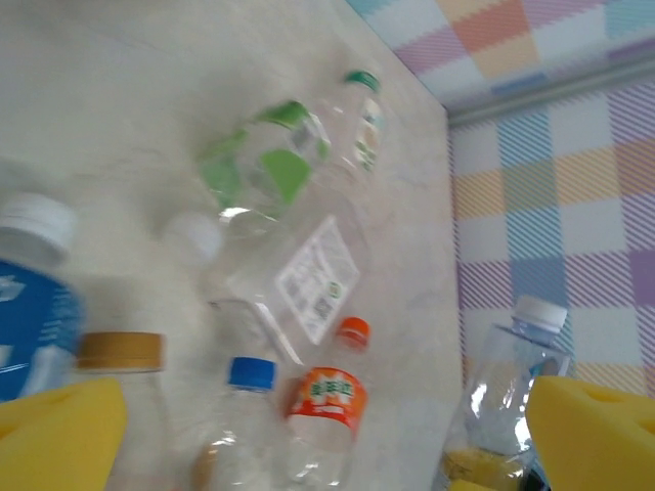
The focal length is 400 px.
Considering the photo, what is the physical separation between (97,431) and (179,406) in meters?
0.185

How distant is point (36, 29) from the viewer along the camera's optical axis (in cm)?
20.7

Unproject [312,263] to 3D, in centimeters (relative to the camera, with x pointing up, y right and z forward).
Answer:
(-1.2, -0.7, 29.3)

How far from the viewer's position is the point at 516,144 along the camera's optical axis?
2.442 ft

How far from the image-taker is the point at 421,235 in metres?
0.597

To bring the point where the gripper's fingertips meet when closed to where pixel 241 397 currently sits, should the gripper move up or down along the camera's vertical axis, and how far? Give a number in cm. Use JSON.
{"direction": "down", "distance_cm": 7.4}

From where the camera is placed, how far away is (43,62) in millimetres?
208

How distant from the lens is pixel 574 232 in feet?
2.210

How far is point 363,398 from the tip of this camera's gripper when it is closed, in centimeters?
25.7

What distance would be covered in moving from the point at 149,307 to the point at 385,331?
0.303 metres

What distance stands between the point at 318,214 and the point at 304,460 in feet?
0.683

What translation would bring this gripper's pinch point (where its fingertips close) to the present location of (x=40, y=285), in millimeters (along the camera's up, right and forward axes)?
(20, -107, 57)

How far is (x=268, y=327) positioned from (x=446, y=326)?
0.465m

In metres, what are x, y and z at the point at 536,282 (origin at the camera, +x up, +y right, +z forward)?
(-0.063, 0.376, 0.698)

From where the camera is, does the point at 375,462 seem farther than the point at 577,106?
No

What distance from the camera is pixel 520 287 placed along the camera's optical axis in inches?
28.04

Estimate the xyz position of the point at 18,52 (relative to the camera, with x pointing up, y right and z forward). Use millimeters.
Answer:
(97, -151, 199)

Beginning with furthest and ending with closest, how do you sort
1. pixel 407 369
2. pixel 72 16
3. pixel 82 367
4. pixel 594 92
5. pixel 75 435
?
pixel 594 92 → pixel 407 369 → pixel 72 16 → pixel 82 367 → pixel 75 435

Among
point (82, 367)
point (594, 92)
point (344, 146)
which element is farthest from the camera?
point (594, 92)

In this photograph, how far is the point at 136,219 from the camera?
241 mm

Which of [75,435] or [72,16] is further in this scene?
[72,16]

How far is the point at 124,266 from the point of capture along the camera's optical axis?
0.761 ft

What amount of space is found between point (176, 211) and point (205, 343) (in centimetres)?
9.0

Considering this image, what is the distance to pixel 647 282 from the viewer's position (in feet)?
2.001

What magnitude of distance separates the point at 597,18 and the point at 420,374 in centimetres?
55.1

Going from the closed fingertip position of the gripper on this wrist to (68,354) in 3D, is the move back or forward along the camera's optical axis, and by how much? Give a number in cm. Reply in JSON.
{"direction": "forward", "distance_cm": 6.0}
